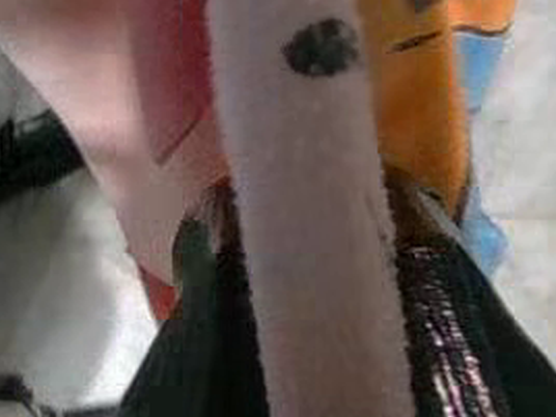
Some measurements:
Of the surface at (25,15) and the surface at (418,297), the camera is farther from the surface at (25,15).
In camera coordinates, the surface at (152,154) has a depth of 12.3 cm.
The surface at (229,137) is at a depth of 6.0 cm.
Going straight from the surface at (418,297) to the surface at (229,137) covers 2.1 cm.
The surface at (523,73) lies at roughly 80.6 cm from the camera.
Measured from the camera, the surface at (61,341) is 74.0 cm away.
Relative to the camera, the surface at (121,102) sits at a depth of 12.3 cm.
